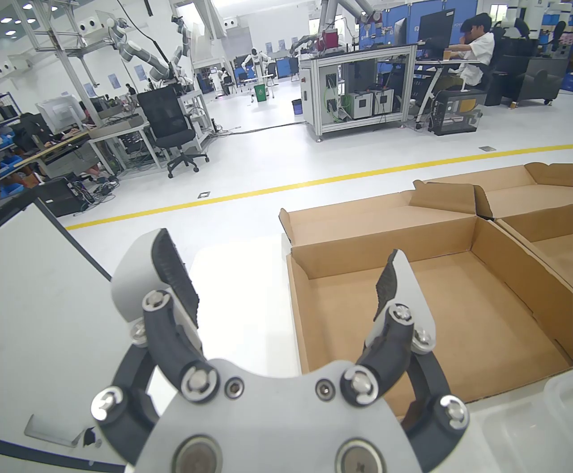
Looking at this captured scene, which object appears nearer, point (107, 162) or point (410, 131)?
point (410, 131)

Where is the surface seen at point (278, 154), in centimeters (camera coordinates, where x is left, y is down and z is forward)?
(1.3, -114.9, 285.9)

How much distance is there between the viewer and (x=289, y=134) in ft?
11.034

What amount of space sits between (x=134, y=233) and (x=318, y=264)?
7.293 ft

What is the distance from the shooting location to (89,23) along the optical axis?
290.1 cm

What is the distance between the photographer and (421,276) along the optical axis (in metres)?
0.337

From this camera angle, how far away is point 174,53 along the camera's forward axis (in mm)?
3352

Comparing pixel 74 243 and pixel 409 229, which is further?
pixel 74 243

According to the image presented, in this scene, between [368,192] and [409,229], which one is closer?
[409,229]

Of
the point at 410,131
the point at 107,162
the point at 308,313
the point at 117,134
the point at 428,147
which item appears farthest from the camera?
the point at 107,162

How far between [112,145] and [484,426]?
15.077 ft

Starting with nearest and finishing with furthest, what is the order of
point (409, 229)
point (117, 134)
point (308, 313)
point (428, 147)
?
point (308, 313) < point (409, 229) < point (428, 147) < point (117, 134)

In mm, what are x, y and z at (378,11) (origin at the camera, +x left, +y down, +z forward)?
(-1241, -2847, 2416)

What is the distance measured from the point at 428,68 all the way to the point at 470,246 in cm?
357.5

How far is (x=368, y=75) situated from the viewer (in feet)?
9.737

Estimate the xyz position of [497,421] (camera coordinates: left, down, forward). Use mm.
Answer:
(-223, 186, 187)

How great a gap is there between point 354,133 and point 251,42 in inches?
178.62

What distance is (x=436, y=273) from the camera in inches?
13.24

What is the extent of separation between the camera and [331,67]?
2.569 m

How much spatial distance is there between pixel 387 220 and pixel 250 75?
7126 millimetres

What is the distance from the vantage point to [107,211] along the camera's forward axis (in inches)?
99.52

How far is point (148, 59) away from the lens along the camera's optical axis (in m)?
2.654

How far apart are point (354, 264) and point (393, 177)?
1.941 meters
